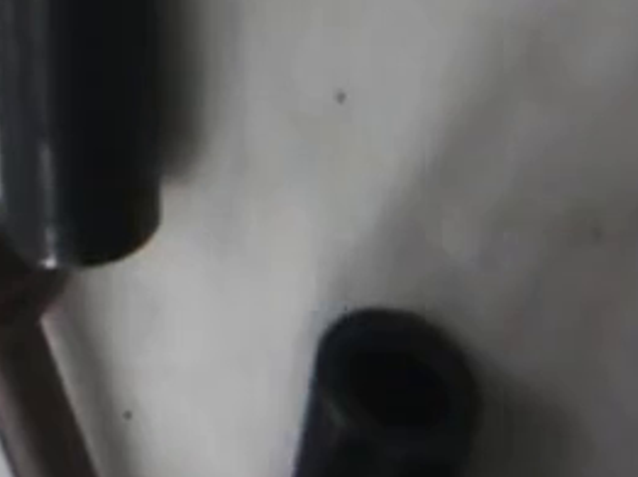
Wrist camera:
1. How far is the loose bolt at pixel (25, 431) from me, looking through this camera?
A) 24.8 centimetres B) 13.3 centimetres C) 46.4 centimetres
B
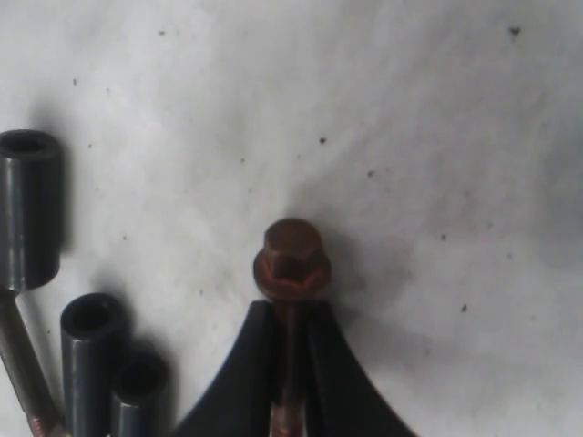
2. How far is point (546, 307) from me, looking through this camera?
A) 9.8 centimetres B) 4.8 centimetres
A
